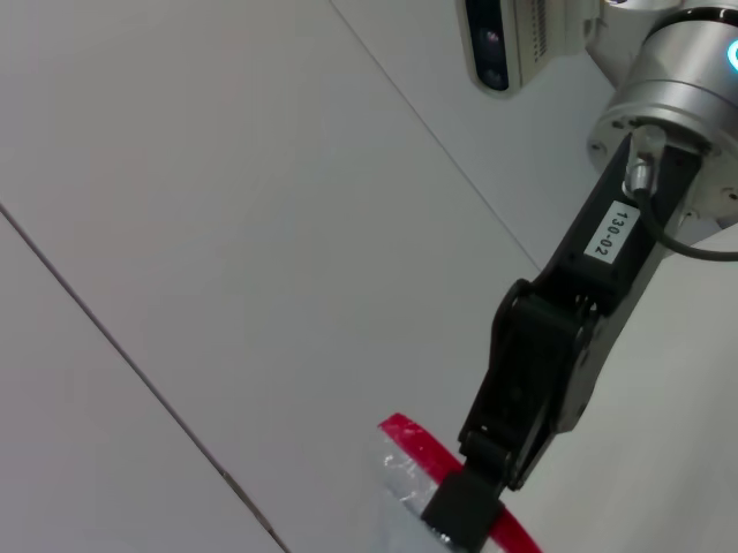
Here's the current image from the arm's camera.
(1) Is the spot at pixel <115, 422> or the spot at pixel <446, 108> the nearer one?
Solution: the spot at pixel <115, 422>
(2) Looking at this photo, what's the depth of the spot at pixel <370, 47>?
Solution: 56.0 cm
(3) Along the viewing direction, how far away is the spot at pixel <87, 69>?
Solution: 46.4 cm
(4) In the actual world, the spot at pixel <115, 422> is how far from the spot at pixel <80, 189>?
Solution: 14.4 cm
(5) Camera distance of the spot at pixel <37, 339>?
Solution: 38.6 cm
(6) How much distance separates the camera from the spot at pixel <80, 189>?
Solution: 43.2 cm
